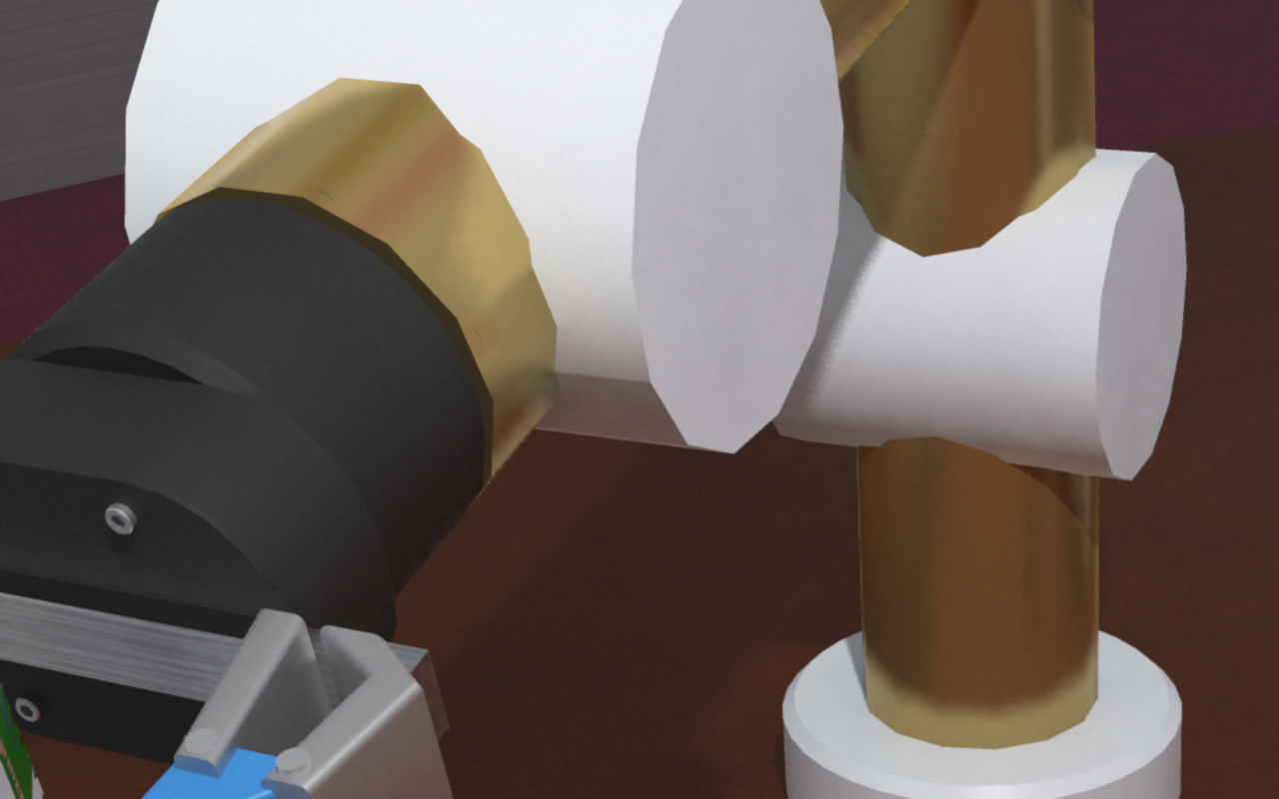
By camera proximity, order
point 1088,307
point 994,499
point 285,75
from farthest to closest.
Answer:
point 994,499
point 1088,307
point 285,75

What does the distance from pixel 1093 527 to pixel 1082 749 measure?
68mm

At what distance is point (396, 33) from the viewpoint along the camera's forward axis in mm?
474

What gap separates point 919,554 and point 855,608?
19.5cm

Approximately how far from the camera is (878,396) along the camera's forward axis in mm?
781

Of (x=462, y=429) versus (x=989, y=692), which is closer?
(x=462, y=429)

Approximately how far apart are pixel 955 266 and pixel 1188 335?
0.514m

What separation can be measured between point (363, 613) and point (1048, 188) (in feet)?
1.296

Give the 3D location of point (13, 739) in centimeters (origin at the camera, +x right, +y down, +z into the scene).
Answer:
(-9.1, 4.9, 38.5)

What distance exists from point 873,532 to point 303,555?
17.38 inches

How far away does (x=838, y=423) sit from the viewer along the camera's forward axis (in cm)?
79.9

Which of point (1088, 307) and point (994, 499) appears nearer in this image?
point (1088, 307)

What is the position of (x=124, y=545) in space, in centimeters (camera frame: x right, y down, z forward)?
(-7.7, 2.2, 39.9)

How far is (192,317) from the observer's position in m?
0.415

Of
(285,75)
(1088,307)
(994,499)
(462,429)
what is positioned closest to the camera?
(462,429)

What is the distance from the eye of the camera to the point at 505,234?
45.6 cm

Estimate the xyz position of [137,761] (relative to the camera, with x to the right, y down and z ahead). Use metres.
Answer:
(-0.174, 0.126, 0.920)

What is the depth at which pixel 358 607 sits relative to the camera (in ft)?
1.338

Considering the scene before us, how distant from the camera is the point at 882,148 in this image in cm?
76.0

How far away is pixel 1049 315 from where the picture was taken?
0.748 metres

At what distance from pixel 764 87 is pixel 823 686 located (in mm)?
403

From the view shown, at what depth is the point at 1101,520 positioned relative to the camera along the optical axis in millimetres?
1057

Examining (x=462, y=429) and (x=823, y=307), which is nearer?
(x=462, y=429)
